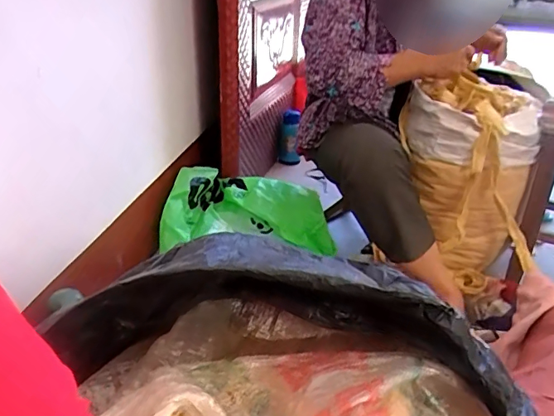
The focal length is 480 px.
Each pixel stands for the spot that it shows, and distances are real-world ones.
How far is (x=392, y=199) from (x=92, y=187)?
0.745 m

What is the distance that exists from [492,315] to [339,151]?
0.497m

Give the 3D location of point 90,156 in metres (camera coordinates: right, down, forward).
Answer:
(-0.486, -0.135, 1.250)

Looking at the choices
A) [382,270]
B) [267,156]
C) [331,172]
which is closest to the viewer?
[382,270]

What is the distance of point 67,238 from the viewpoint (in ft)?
3.738

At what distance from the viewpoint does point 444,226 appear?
1.106 meters

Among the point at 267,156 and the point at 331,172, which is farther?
the point at 267,156

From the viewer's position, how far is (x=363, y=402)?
0.376 metres

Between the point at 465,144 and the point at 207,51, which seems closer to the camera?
the point at 465,144

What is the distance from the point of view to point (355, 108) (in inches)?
39.75

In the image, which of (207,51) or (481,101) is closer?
(481,101)

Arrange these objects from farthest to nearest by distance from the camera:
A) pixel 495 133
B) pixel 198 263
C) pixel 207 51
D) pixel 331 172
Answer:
pixel 207 51
pixel 331 172
pixel 495 133
pixel 198 263

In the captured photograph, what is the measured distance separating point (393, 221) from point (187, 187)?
22.97 inches

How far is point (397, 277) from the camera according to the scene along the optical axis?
1.786 feet

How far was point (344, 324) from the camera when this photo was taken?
1.552 feet

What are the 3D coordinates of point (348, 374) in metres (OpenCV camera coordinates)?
(0.061, 0.143, 0.412)

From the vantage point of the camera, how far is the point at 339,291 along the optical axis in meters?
0.420

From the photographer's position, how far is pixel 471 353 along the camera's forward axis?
0.406 metres

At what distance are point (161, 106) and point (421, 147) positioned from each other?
28.59 inches

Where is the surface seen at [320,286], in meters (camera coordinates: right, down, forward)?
(0.039, 0.069, 0.421)

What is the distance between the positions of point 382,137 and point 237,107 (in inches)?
22.21

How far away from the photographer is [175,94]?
1.402 m

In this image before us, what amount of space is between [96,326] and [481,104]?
34.84 inches
